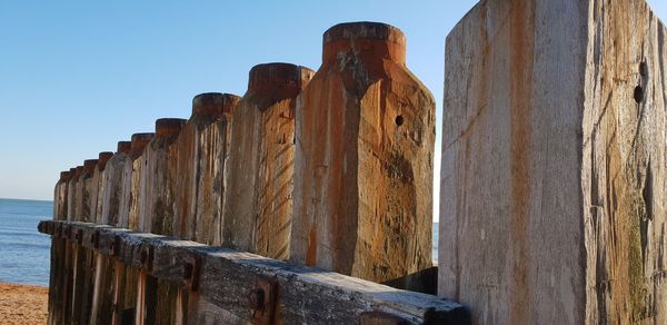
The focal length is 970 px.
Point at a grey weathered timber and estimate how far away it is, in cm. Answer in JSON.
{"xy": [262, 161], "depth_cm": 339.3}
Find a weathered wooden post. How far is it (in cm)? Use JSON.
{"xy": [365, 160], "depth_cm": 269.6}
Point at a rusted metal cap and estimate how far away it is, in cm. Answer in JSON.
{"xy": [365, 41], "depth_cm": 281.4}
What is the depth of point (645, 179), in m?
2.179
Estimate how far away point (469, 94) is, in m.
2.324
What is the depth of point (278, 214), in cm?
336.3
